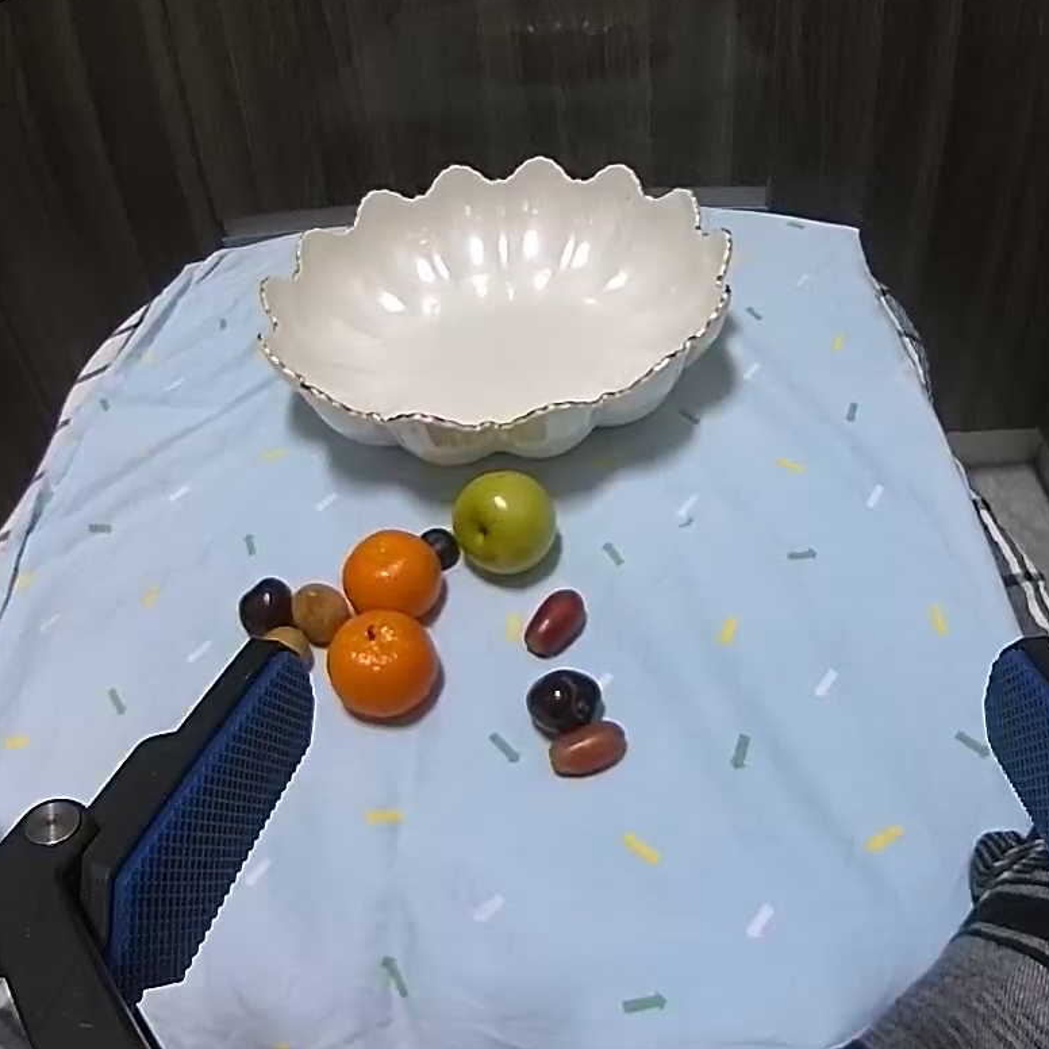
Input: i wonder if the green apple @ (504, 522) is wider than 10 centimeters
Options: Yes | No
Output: No
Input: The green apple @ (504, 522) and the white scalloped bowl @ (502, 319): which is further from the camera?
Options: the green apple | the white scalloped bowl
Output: the white scalloped bowl
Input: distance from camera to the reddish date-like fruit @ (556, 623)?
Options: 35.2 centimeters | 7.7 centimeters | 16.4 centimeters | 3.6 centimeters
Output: 35.2 centimeters
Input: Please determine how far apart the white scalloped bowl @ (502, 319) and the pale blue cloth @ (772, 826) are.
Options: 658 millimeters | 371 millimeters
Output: 371 millimeters
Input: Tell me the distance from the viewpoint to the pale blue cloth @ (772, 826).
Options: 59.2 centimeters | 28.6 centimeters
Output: 28.6 centimeters
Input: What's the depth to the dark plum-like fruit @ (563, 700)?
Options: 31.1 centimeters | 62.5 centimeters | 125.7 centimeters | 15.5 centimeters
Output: 31.1 centimeters
